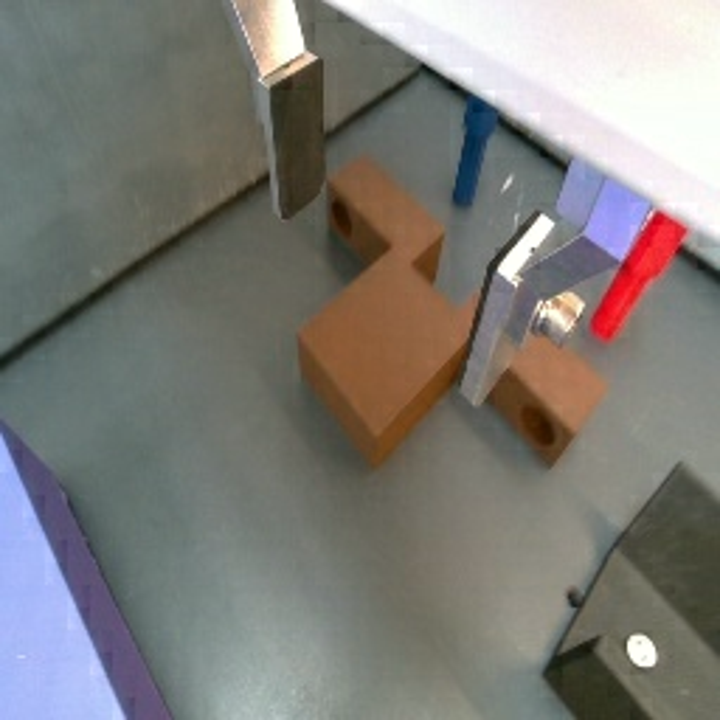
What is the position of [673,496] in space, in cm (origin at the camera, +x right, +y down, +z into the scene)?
(14.0, 4.3, 18.9)

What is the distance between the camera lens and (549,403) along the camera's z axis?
210 millimetres

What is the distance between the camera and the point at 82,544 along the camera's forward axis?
0.19 meters

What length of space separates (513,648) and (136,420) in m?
0.20

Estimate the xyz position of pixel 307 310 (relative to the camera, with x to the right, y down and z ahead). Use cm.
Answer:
(-2.7, -2.4, 26.9)

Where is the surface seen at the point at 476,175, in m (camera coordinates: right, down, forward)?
(0.085, -0.096, 0.298)

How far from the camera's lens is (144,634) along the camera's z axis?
0.619 feet

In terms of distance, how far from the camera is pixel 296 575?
20.1 cm

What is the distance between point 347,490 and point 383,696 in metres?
0.07

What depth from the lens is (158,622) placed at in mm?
191

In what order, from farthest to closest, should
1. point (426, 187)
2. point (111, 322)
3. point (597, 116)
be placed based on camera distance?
point (426, 187) → point (111, 322) → point (597, 116)

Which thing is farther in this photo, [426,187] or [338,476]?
[426,187]

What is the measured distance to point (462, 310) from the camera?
23.3 centimetres

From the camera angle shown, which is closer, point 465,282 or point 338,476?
point 338,476

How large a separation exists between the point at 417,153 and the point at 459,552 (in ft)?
0.76

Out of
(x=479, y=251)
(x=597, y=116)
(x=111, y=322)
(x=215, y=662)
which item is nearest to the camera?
(x=597, y=116)

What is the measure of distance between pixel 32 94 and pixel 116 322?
10.0 cm

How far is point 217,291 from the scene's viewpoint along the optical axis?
274mm

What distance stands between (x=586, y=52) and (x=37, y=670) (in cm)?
18.2

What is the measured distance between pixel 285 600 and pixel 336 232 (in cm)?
17.7

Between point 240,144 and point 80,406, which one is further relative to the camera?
point 240,144

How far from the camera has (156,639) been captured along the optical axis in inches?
7.40

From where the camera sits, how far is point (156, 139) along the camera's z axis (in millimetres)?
273
